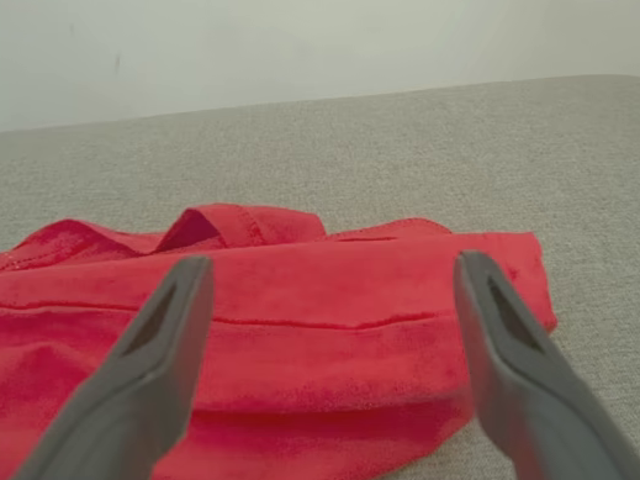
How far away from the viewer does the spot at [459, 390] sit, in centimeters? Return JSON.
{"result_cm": 17.7}
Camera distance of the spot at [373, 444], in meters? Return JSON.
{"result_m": 0.181}
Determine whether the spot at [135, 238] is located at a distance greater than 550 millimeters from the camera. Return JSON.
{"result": false}
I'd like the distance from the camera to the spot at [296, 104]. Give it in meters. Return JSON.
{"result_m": 0.450}
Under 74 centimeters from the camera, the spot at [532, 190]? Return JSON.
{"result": true}
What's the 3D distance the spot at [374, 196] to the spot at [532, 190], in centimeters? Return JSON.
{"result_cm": 8.3}
